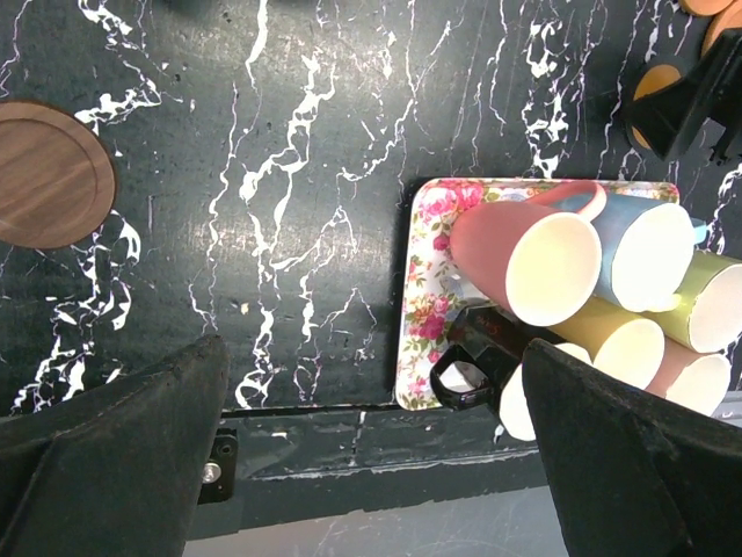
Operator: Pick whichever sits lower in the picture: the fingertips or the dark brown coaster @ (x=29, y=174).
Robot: The fingertips
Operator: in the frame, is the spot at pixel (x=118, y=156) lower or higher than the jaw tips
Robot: Higher
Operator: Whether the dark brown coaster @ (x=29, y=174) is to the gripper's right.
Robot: No
